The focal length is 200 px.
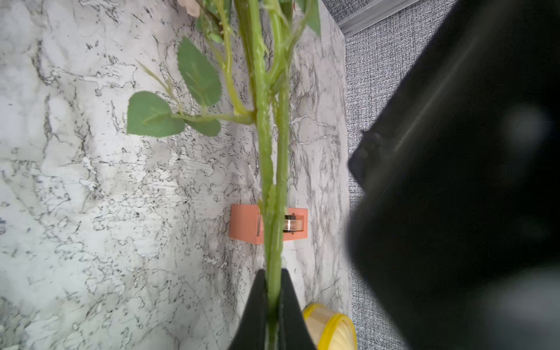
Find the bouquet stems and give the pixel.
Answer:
(269, 169)

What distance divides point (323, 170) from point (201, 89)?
13.35 inches

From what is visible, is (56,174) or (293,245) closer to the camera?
(56,174)

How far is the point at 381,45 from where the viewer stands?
0.65m

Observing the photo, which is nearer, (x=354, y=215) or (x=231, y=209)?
(x=354, y=215)

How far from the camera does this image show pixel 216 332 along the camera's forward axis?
25.1 cm

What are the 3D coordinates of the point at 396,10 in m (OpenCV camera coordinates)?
(0.399, -0.481, 0.633)

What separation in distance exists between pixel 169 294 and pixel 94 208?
111 millimetres

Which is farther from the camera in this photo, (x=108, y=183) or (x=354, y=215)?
(x=108, y=183)

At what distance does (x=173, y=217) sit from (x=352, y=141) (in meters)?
0.59

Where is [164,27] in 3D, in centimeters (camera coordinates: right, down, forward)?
(-12.6, -15.4, 22.6)

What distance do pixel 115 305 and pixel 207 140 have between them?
0.593 feet

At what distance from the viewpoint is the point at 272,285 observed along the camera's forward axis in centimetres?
7.6

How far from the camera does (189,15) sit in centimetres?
25.0

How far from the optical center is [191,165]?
0.787ft

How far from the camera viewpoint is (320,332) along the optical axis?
343mm

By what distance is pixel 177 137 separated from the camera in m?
0.23

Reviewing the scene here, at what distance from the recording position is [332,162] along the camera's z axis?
0.54m
